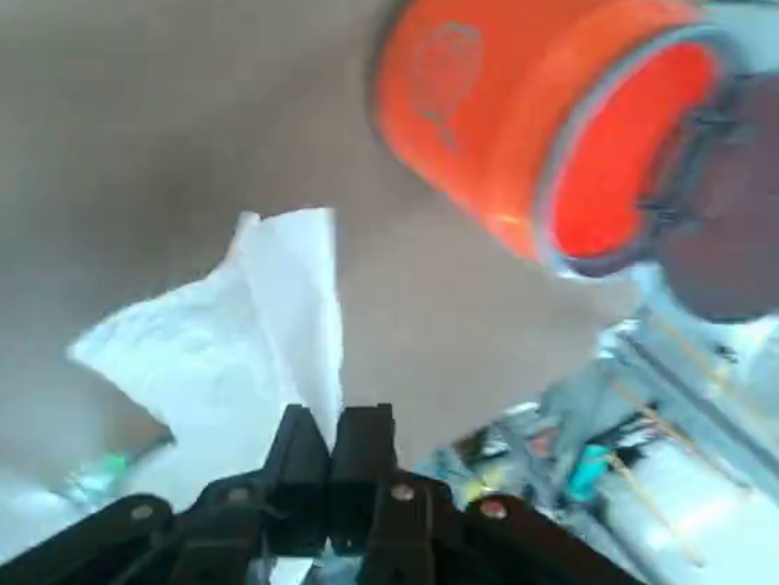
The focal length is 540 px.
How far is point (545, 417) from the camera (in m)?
2.315
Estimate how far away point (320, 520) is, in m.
0.110
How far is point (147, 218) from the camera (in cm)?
41.8
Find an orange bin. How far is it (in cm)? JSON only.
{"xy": [537, 88], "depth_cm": 29.3}
